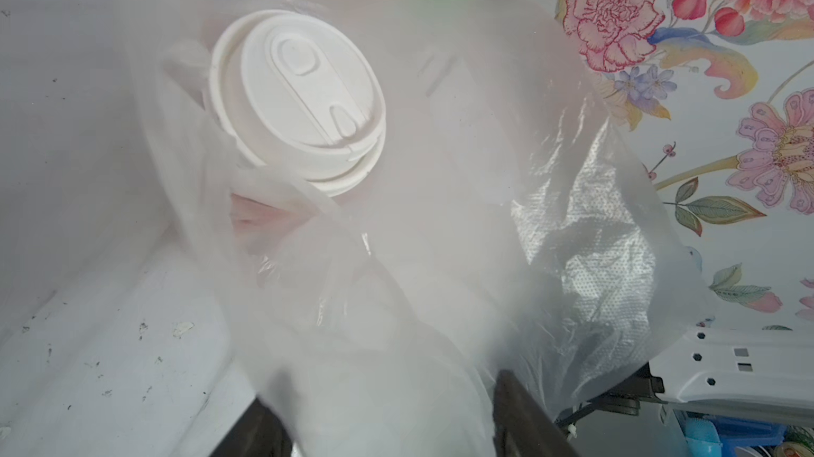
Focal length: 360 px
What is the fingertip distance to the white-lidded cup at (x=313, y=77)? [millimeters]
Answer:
I estimate 130 mm.
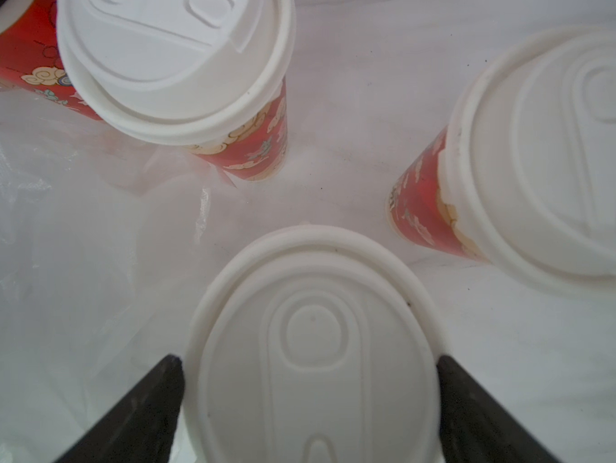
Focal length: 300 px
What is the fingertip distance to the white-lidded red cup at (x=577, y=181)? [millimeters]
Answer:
I estimate 99 mm.
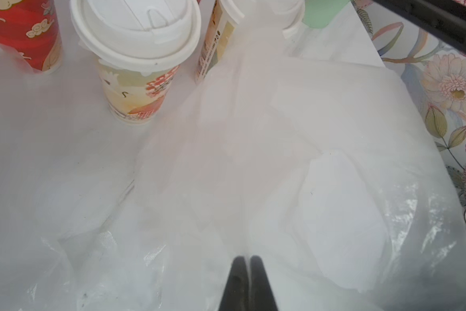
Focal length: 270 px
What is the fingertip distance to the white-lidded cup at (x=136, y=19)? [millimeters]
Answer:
I estimate 162 mm.
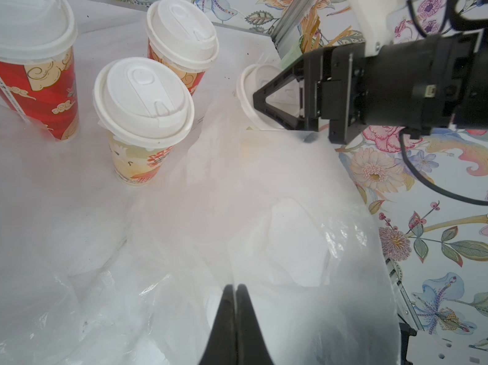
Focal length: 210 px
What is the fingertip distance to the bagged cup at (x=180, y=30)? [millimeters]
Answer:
I estimate 258 mm.
